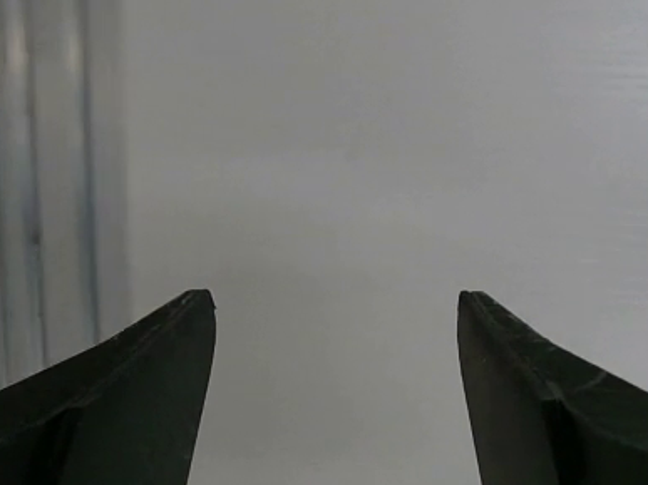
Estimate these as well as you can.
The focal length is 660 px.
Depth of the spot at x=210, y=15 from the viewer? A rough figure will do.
~28 cm.
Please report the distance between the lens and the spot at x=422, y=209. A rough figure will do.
~27 cm.
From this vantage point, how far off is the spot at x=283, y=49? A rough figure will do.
~27 cm.
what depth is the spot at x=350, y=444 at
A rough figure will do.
~29 cm.
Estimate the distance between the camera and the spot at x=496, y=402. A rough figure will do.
~11 cm.
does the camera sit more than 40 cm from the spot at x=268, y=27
No.
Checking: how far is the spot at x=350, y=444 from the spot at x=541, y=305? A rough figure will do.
~10 cm.
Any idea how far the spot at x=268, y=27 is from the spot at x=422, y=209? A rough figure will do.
~10 cm.
